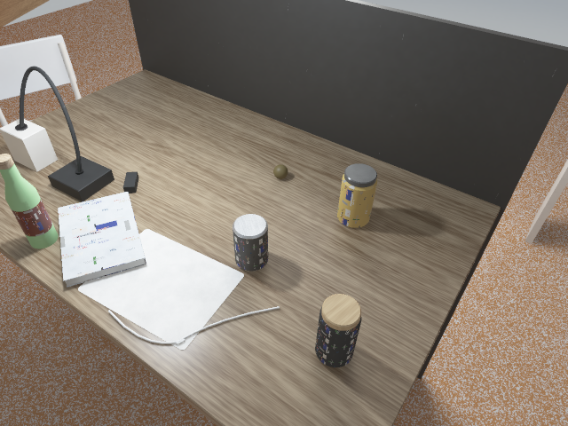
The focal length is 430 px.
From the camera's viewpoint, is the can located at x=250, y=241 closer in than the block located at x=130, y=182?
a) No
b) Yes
b) Yes
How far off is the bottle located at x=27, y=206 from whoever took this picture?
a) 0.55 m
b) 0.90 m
b) 0.90 m
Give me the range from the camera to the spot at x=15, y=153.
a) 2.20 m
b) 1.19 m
b) 1.19 m
